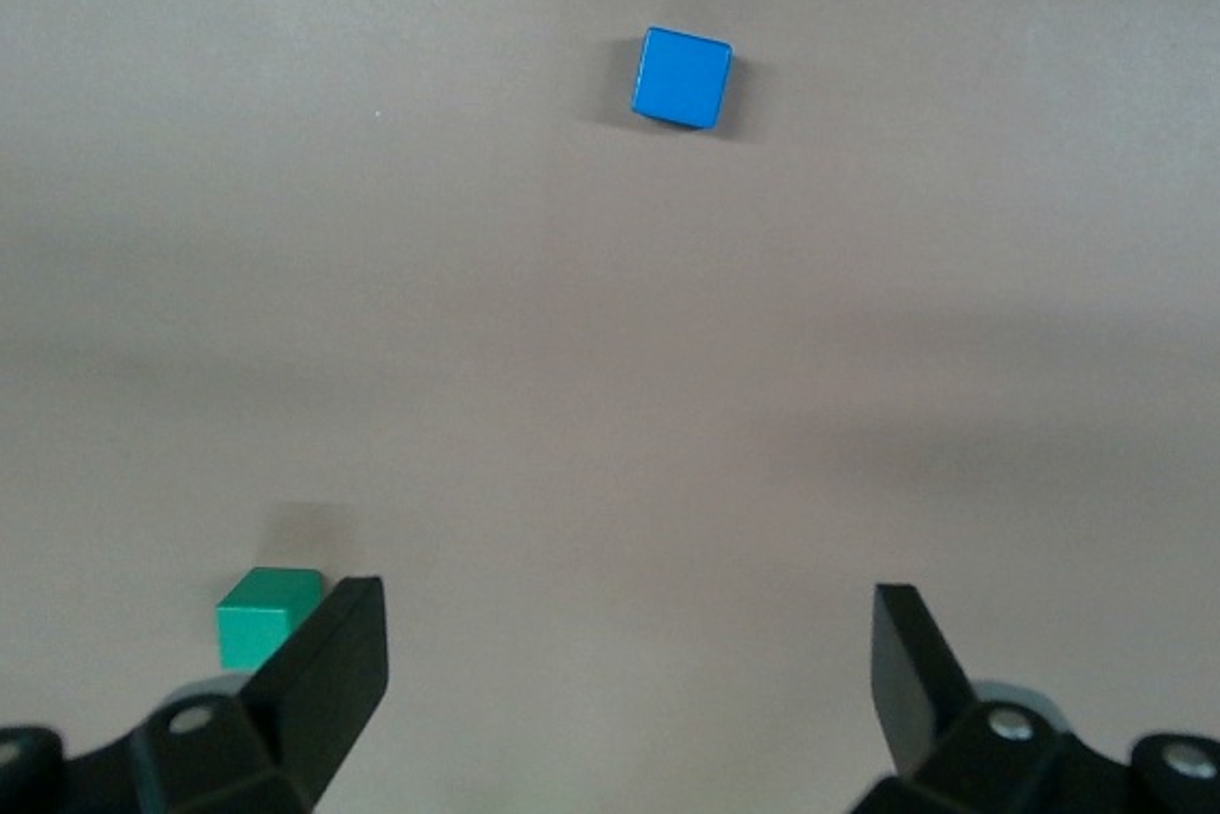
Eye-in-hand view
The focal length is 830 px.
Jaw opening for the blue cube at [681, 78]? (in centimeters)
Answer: Around 5.0 centimetres across.
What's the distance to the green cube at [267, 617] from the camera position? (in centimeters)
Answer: Close to 54.9 centimetres.
